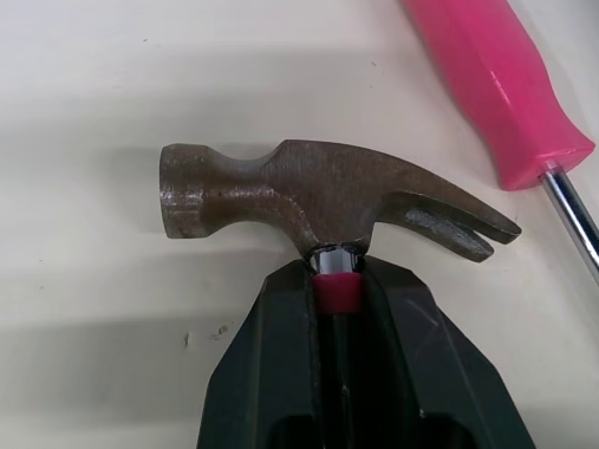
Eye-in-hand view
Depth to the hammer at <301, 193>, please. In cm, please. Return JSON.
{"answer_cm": 9.2}

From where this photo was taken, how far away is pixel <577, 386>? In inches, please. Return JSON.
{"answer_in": 4.1}

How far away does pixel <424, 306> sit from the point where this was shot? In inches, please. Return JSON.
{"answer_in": 2.9}

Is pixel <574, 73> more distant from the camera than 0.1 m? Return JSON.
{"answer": true}

